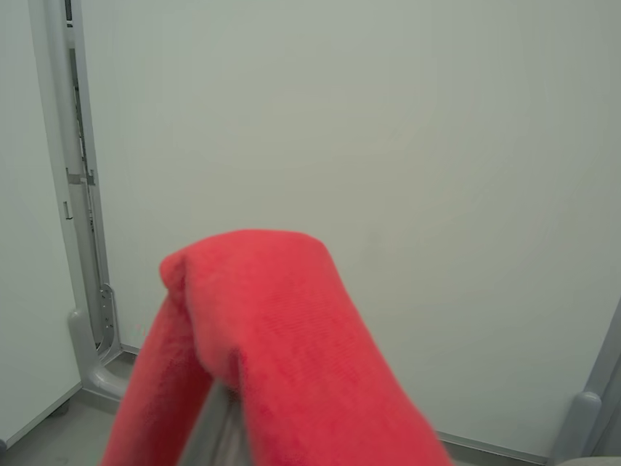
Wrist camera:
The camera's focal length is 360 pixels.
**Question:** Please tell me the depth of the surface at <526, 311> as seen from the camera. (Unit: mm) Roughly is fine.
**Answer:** 598

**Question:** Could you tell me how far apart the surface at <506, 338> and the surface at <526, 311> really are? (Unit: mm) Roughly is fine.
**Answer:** 57

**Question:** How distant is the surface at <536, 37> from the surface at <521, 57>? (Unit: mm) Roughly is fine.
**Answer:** 29

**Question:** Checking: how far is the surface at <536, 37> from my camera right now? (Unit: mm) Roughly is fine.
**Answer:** 475

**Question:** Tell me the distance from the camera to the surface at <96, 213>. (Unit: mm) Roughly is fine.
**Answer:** 745

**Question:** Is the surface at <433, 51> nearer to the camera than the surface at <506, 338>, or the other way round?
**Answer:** surface at <433, 51>

